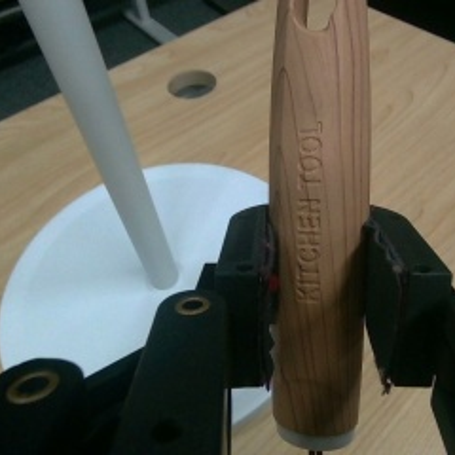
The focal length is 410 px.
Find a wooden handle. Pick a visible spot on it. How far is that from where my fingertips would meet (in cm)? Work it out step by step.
Where the fingertips would meet: at (313, 235), depth ≈ 11.2 cm
Wooden handle: at (319, 82), depth ≈ 8.9 cm
Ahead = object depth - fingertip depth = 8.9 - 11.2 = -2.3 cm
Right of the fingertips ≈ -0.1 cm
Down from the fingertips ≈ -3.3 cm
Total distance = sqrt(ahead^2 + right^2 + down^2) = sqrt((-2.3)^2 + (-0.1)^2 + (-3.3)^2) = 4.0 cm
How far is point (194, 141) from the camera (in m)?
0.37
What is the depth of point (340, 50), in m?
0.09
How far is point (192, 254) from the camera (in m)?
0.29
